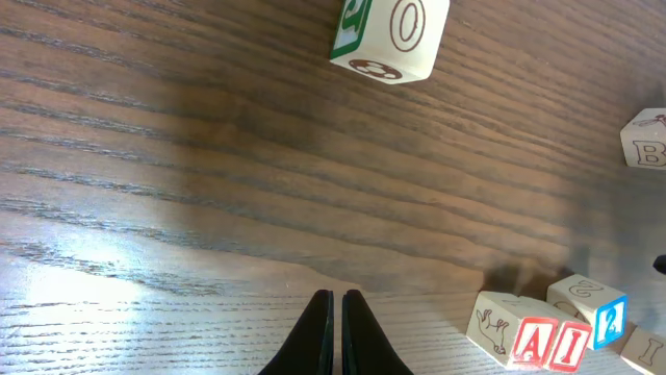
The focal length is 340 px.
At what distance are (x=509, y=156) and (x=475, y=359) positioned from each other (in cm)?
12.6

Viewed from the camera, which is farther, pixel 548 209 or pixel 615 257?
pixel 615 257

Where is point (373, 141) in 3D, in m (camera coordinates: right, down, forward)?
(0.017, -0.021, 0.154)

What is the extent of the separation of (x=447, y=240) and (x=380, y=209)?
0.047 meters

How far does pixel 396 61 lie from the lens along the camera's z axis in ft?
0.394

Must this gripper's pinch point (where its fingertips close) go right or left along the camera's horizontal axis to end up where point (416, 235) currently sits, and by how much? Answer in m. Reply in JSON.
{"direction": "right", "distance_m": 0.042}

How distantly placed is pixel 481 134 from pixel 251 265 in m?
0.132

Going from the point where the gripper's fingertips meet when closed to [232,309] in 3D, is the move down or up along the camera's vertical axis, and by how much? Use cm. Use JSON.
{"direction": "down", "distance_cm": 1.8}

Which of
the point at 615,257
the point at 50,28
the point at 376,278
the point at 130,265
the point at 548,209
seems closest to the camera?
the point at 50,28

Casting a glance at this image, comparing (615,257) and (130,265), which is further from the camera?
(615,257)

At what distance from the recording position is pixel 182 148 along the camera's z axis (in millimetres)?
124

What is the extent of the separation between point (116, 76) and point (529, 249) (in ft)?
0.751

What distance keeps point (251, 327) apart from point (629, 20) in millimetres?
278

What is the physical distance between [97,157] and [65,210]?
0.021 m

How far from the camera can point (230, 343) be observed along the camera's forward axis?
145mm

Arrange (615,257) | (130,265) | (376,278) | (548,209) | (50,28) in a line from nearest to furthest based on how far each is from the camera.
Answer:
(50,28) → (130,265) → (376,278) → (548,209) → (615,257)

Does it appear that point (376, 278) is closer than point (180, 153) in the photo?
No

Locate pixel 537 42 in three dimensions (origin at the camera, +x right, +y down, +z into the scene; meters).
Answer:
(0.109, -0.079, 0.181)

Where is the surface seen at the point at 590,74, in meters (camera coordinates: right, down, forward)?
(0.154, -0.068, 0.202)

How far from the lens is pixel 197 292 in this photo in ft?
0.445

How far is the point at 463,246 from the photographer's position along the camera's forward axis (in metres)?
0.186

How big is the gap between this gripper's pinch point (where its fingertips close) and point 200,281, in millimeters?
67

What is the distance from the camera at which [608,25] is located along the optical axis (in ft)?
0.656

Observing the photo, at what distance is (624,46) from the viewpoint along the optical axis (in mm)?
209

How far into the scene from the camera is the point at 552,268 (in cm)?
22.0

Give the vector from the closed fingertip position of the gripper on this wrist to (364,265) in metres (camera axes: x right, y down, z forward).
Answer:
(0.015, 0.004, 0.069)

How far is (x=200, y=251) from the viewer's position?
133 mm
